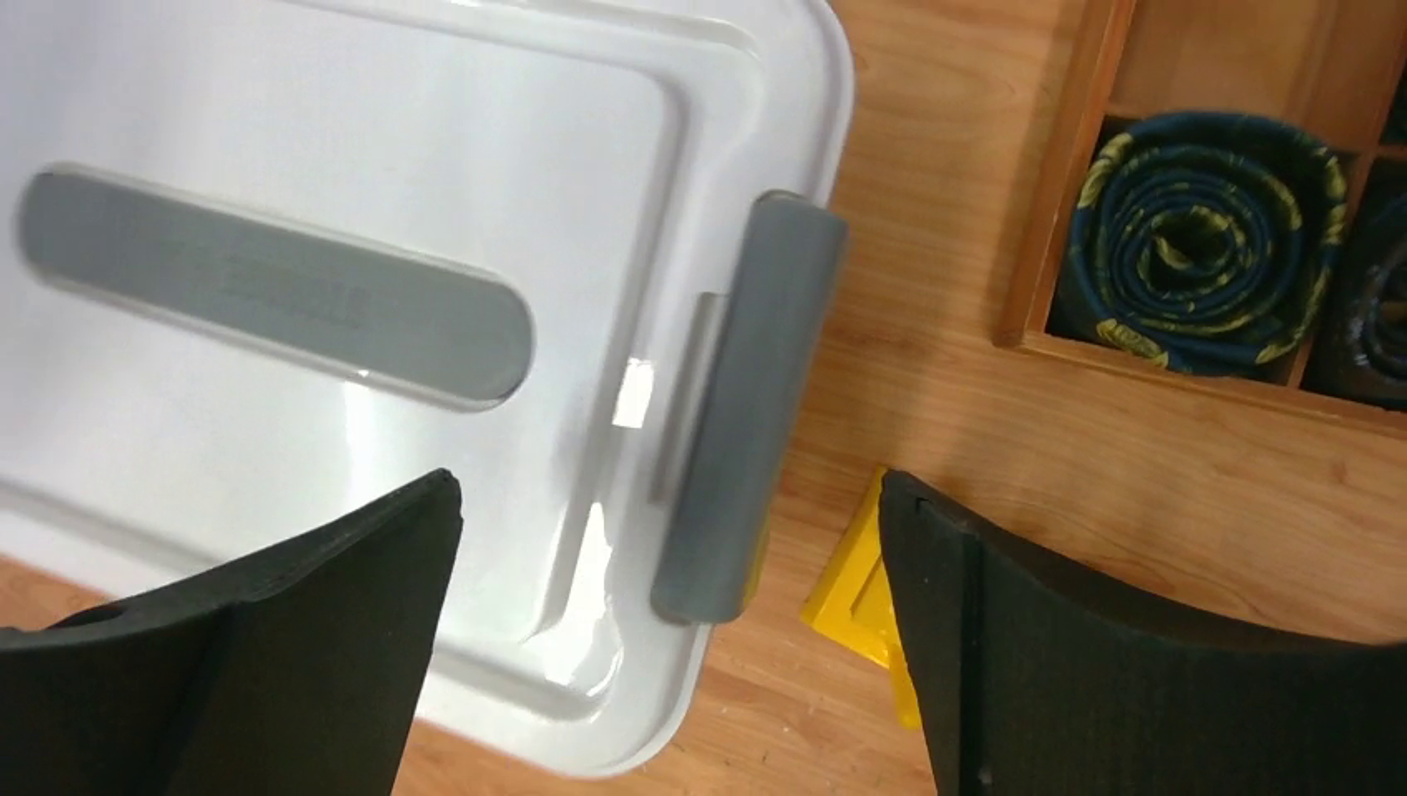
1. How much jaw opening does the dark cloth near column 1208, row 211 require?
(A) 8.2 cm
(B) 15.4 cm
(A)
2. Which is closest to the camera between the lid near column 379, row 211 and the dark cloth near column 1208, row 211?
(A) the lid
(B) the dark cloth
(A)
